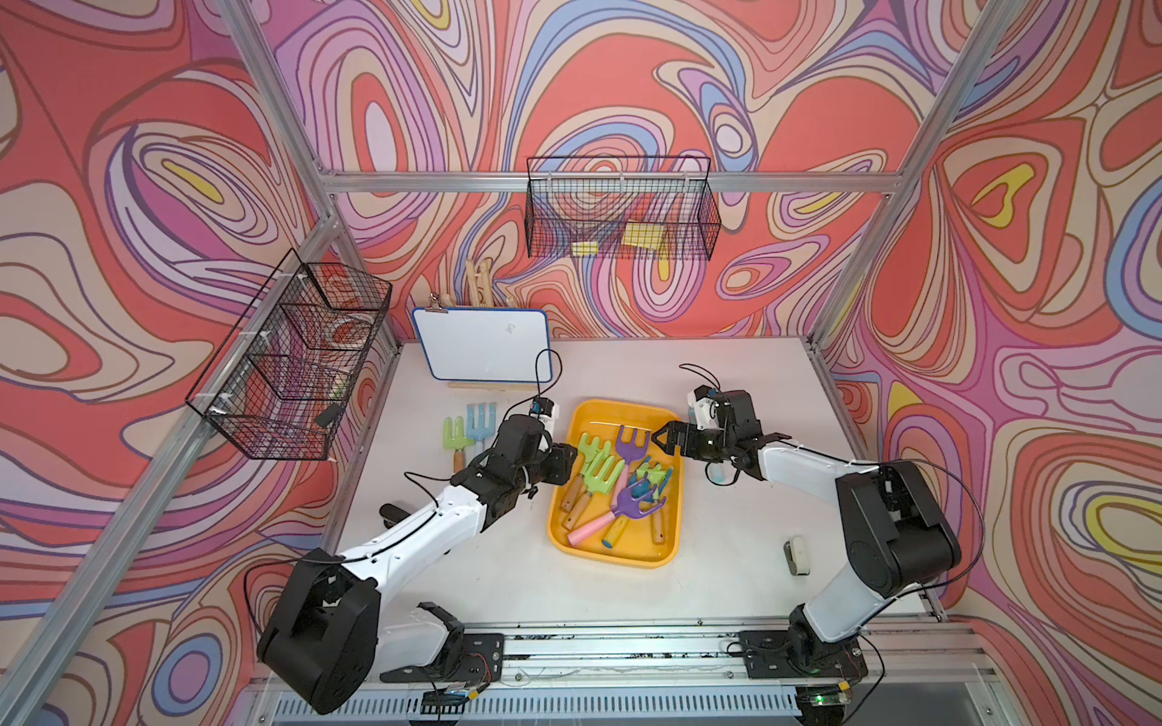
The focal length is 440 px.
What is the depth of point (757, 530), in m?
0.892
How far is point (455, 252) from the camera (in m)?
1.064
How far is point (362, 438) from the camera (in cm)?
108.8
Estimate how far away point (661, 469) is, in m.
0.940
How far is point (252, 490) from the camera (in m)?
0.751
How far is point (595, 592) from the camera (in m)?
0.824
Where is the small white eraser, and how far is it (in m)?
(797, 552), 0.827 m
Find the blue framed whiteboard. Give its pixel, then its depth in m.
(514, 337), 0.988 m
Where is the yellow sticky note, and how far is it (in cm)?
(643, 235), 91.2 cm
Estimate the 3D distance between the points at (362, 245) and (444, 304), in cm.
28.2
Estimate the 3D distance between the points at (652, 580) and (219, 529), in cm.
71.7
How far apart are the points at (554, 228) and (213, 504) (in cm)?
81.1
